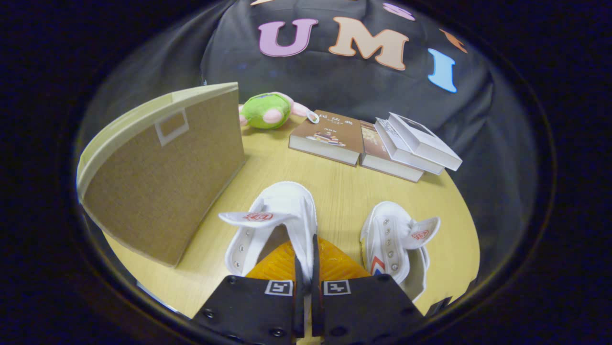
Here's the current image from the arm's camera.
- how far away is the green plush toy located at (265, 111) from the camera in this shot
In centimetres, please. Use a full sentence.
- The camera is separated from the green plush toy located at (265, 111) by 33.4 centimetres.
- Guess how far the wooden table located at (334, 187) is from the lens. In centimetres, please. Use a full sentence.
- The wooden table located at (334, 187) is at a depth of 29.1 centimetres.
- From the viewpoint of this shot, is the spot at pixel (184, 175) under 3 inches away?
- No.
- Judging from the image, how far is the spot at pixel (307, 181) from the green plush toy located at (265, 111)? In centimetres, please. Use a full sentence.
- distance from the spot at pixel (307, 181) to the green plush toy located at (265, 111) is roughly 21.9 centimetres
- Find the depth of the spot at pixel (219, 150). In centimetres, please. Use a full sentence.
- Looking through the camera, the spot at pixel (219, 150) is about 19.9 centimetres away.
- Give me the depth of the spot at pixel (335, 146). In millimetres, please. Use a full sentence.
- The spot at pixel (335, 146) sits 339 millimetres from the camera.
